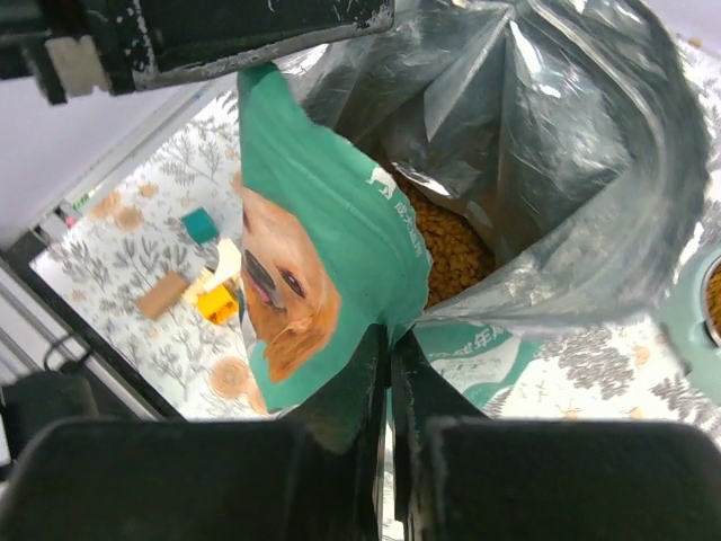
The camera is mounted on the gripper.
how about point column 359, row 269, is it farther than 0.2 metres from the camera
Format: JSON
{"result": false}

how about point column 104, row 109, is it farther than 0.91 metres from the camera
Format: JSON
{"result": false}

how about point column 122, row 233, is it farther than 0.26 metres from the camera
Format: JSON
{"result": true}

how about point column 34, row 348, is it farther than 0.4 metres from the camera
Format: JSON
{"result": true}

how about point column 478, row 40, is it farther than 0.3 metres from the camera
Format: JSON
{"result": false}

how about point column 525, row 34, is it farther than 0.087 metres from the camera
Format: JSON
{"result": true}

